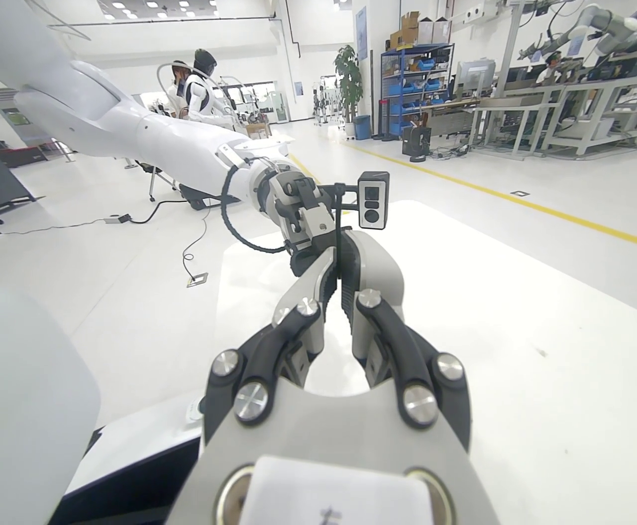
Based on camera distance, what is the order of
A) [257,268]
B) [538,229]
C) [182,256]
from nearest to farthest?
[257,268], [538,229], [182,256]

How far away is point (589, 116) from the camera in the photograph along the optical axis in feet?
8.854

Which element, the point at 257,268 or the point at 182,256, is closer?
the point at 257,268

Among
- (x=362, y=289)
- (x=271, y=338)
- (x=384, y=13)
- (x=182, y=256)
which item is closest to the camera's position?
(x=271, y=338)

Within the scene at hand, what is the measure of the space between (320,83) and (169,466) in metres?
7.085

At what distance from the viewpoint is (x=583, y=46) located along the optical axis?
2.539m

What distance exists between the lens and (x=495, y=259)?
44.0 cm

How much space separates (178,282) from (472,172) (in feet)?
10.750

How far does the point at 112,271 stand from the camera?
177.7 cm

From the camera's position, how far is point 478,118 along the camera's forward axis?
3.401 m

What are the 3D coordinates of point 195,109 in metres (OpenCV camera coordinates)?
(-1.428, -1.372, 2.223)

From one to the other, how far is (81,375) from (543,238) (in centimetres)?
218.5

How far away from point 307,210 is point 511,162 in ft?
12.373

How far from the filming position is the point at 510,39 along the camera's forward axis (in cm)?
305.3

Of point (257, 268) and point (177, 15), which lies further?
point (177, 15)

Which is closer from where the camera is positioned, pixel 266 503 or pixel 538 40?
pixel 266 503

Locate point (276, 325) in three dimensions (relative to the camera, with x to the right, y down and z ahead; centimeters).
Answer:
(-2.2, 2.9, 7.9)

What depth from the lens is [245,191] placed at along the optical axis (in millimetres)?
277

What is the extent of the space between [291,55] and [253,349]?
289.82 inches

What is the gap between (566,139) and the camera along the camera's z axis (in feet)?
9.398

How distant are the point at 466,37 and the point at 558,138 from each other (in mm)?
2673

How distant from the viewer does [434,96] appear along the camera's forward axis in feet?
13.231

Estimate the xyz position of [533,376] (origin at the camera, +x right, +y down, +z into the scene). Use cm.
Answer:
(23.2, 15.5, 26.2)
